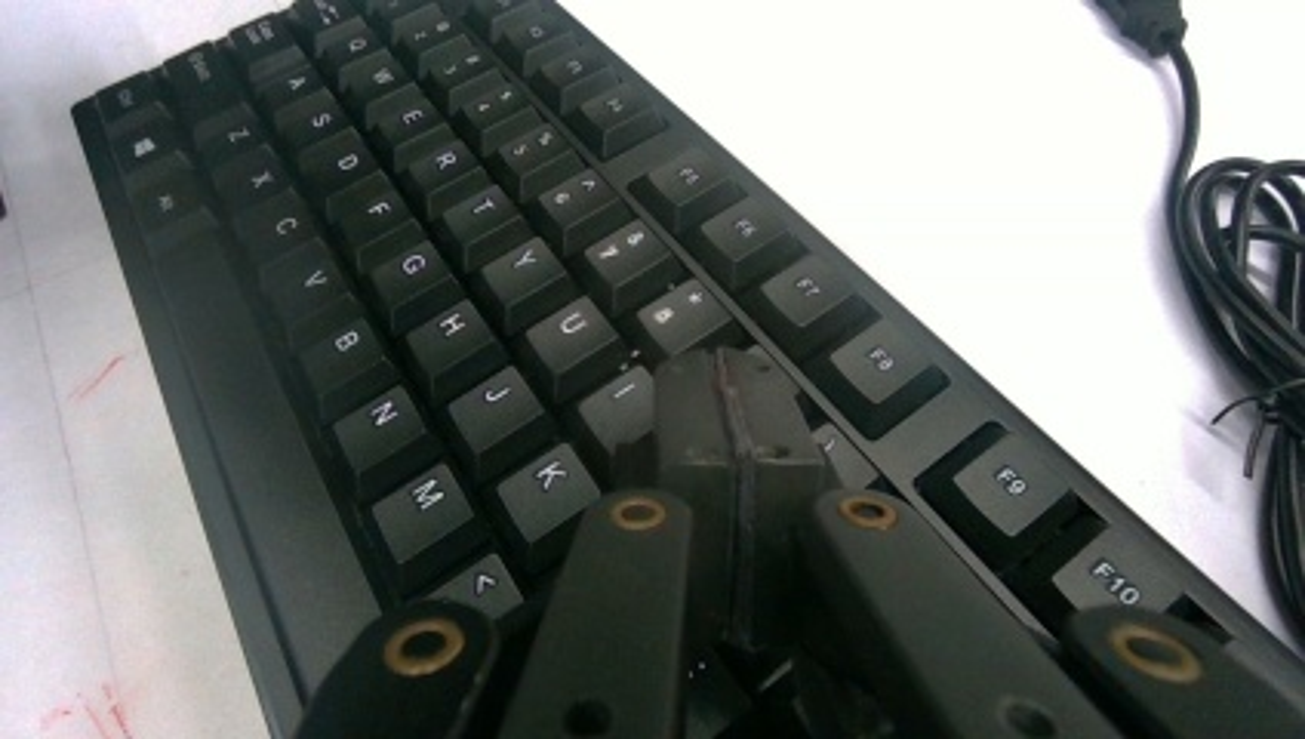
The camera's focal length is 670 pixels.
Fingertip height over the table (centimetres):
2.3
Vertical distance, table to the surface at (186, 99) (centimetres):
1.8
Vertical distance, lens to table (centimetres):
12.5
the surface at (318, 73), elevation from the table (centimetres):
1.6
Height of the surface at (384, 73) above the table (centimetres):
2.0
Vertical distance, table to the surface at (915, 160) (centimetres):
0.0
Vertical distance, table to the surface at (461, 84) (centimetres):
2.1
